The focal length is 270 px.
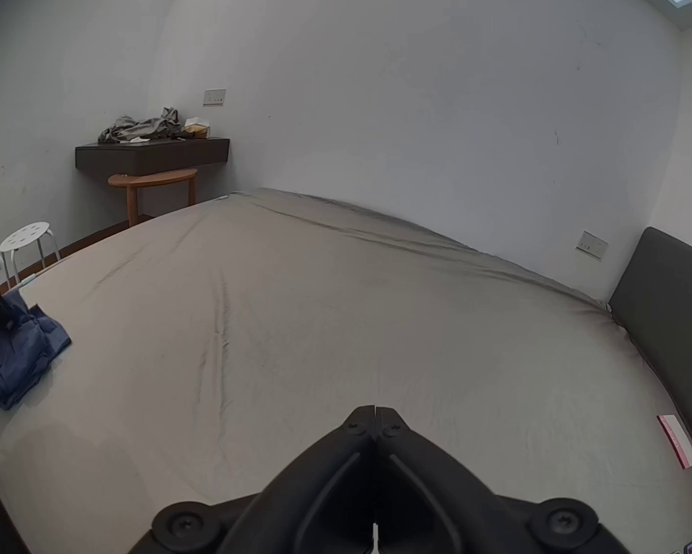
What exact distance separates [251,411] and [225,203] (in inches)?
38.81

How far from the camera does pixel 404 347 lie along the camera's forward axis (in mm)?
513

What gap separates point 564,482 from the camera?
25.7 centimetres

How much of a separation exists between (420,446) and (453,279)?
2.759 ft

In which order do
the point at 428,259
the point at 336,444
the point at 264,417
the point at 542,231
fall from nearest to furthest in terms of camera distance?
the point at 336,444, the point at 264,417, the point at 428,259, the point at 542,231

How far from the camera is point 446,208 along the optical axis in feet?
3.906

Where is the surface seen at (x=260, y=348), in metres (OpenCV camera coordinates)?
(-0.146, 0.119, 0.443)

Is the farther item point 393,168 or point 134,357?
point 393,168

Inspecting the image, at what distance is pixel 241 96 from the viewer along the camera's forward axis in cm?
127.2

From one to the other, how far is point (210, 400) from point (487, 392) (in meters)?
0.466

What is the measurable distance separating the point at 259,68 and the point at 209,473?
1672mm

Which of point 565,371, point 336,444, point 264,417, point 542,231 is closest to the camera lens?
point 336,444

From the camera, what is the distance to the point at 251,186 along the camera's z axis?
147.9 centimetres

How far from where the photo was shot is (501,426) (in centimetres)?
36.5

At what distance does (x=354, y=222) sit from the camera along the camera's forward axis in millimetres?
1145

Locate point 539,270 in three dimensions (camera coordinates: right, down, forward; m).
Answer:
(0.950, -0.044, 1.138)

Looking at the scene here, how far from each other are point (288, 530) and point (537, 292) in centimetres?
117.7

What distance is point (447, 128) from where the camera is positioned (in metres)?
1.046

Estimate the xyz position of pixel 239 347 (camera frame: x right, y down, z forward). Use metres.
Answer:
(-0.181, 0.116, 0.435)

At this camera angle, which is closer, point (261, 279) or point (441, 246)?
point (261, 279)

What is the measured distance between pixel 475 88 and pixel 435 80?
0.577 feet

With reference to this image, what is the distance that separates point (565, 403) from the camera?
1.370 ft
